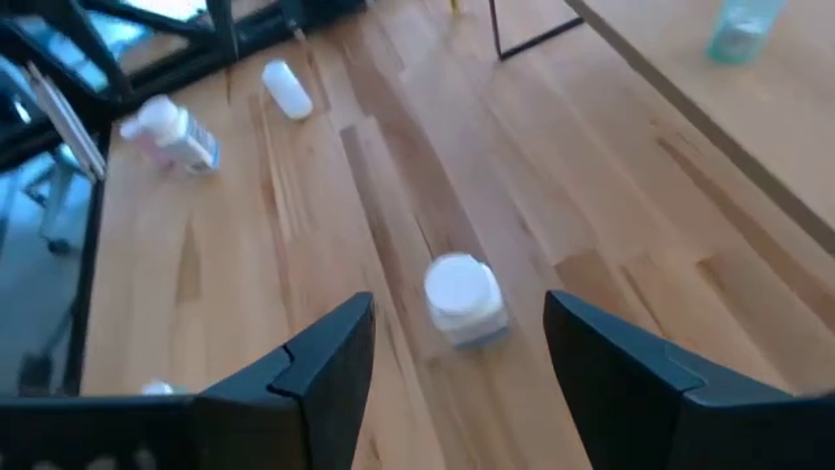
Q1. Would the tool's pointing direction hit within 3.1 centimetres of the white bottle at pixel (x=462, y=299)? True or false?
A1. false

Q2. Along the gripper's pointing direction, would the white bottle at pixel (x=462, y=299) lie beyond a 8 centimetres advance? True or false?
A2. true

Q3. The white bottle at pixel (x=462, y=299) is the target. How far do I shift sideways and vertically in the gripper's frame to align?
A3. right 1.1 centimetres, down 7.1 centimetres

